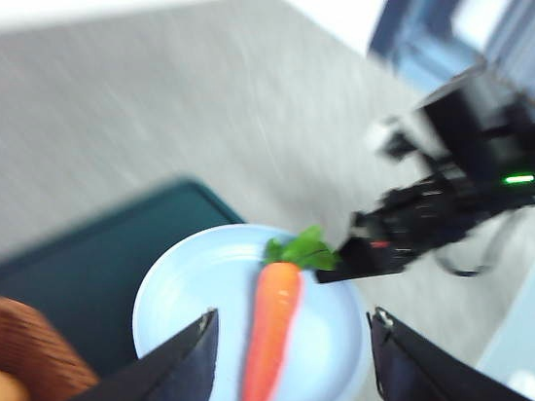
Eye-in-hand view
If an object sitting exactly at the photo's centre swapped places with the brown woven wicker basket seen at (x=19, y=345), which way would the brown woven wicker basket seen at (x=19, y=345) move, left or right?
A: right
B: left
A
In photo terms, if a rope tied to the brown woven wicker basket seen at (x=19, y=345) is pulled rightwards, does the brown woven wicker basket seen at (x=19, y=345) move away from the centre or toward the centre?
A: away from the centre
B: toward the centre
B
